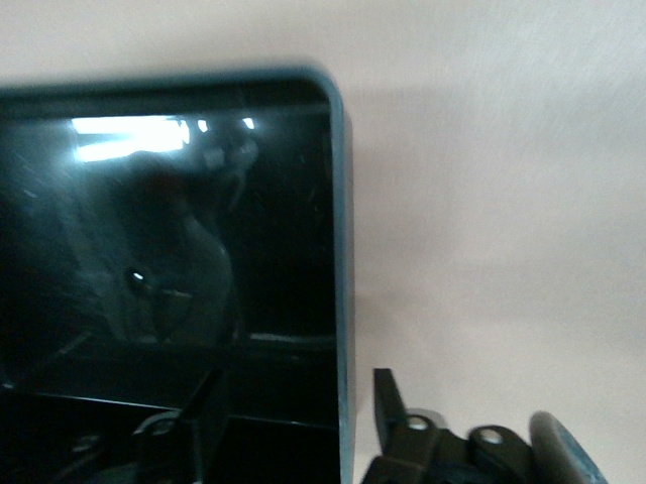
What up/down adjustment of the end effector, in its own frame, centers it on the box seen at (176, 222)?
6.3 centimetres up
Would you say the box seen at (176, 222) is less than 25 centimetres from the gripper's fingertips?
yes
